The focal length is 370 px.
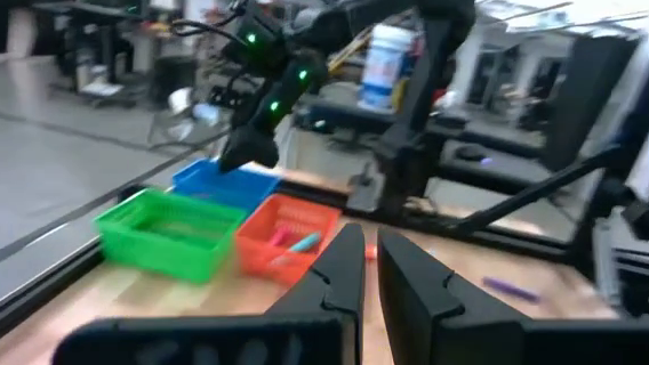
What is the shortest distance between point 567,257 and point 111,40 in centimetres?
416.5

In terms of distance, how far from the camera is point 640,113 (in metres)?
0.571

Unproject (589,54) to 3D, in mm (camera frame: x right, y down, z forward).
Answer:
(2473, -1202, 3304)

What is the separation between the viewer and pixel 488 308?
0.060 meters

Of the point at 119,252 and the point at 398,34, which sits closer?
the point at 119,252

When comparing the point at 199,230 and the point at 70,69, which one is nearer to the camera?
the point at 199,230

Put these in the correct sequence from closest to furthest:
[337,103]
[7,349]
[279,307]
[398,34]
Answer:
1. [279,307]
2. [7,349]
3. [398,34]
4. [337,103]

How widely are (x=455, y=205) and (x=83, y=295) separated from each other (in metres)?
0.706

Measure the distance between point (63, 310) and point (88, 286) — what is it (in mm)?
39

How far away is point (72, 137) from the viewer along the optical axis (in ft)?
9.527

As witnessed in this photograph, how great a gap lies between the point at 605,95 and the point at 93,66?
4.878 meters

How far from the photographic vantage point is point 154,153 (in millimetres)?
2925

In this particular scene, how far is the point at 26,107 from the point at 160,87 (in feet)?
3.595

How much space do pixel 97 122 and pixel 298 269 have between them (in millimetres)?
3514

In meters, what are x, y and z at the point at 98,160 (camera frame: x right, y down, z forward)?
(-1.569, -0.156, 2.626)

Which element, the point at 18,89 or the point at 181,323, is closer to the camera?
the point at 181,323

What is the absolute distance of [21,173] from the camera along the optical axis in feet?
7.422

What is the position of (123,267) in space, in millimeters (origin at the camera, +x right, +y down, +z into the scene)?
(-241, 102, 454)

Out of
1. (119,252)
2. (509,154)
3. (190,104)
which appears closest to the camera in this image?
(119,252)

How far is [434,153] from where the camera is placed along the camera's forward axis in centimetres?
97.5

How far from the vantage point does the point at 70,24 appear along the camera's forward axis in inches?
135.13

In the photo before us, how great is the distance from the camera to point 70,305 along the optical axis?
38.9cm

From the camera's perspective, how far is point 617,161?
599 mm
